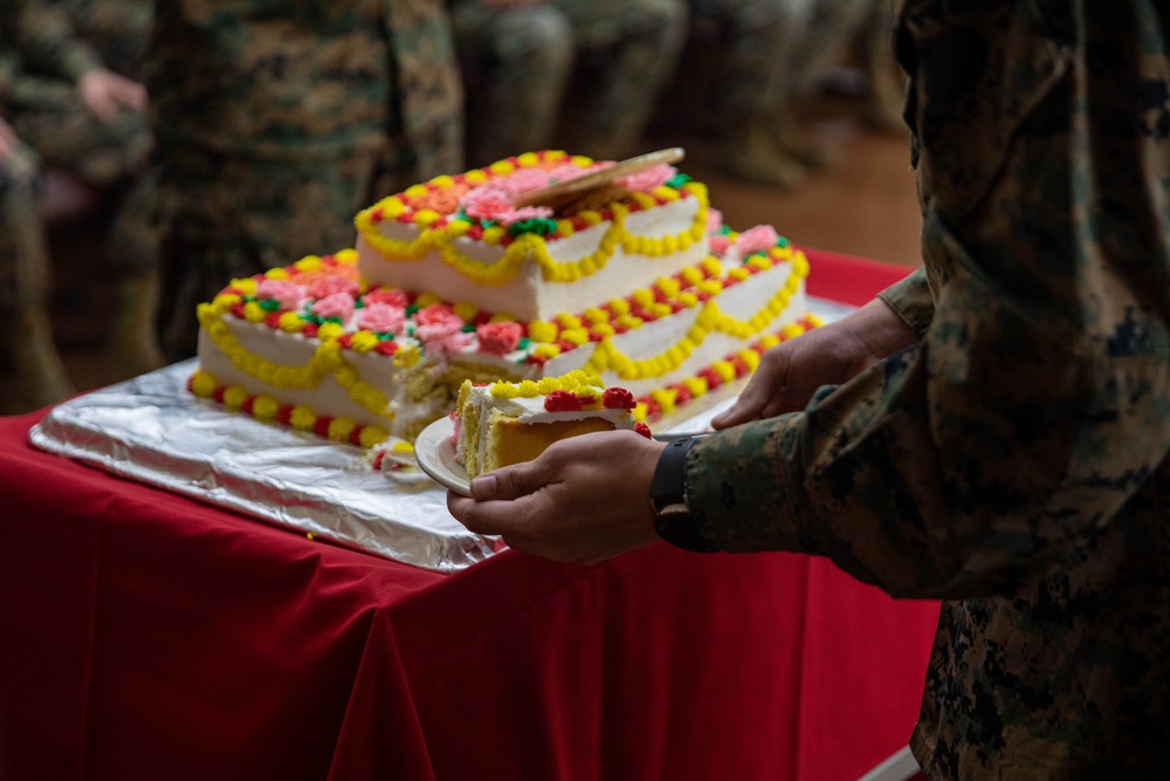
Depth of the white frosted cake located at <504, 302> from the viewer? About 1.71 m
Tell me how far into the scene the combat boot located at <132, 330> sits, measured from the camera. About 2.97 m
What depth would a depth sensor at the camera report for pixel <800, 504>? About 1.19 m
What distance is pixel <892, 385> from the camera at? About 1.17 m
